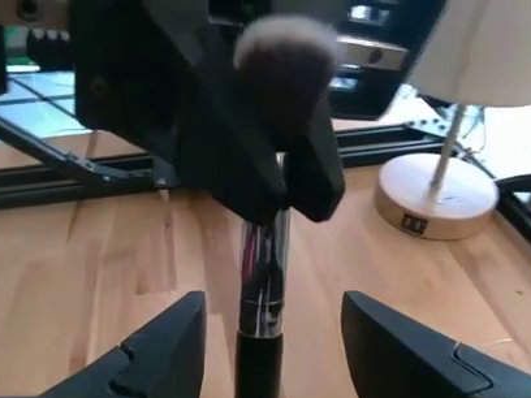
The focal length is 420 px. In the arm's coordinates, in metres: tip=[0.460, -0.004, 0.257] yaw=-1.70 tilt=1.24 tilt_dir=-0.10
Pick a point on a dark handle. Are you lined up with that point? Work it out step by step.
Dark handle: pixel (257, 350)
Going straight down, the gripper lands at: (281, 307)
Gap right in the picture ≈ -0.008 m
Gap up in the picture ≈ -0.011 m
Picture right, in the arm's axes = (cos(yaw), sin(yaw)) = (cos(-1.70), sin(-1.70)) = (-0.129, -0.992)
Picture up, in the arm's axes = (-sin(yaw), cos(yaw)) = (0.992, -0.129)
Move = gap right × picture right + gap up × picture up = -0.008 × (-0.129, -0.992) + (-0.011) × (0.992, -0.129) = (-0.010, 0.009) m
Goal = tip + move = (0.460, -0.004) + (-0.010, 0.009) = (0.450, 0.005) m
Length of the move = √((-0.010)² + 0.009²) = 0.013 m
Lined up (within 0.02 m)? 0.013 < 0.02, so yes
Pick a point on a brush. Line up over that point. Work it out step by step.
Brush: pixel (286, 56)
Going straight down, the gripper lands at: (281, 307)
Gap right in the picture ≈ 0.003 m
Gap up in the picture ≈ 0.025 m
Picture right, in the arm's axes = (cos(yaw), sin(yaw)) = (cos(-1.70), sin(-1.70)) = (-0.129, -0.992)
Picture up, in the arm's axes = (-sin(yaw), cos(yaw)) = (0.992, -0.129)
Move = gap right × picture right + gap up × picture up = 0.003 × (-0.129, -0.992) + 0.025 × (0.992, -0.129) = (0.024, -0.006) m
Goal = tip + move = (0.460, -0.004) + (0.024, -0.006) = (0.484, -0.010) m
Length of the move = √(0.024² + (-0.006)²) = 0.025 m
Lined up before moving (within 0.02 m)? 0.025 ≥ 0.02, so no
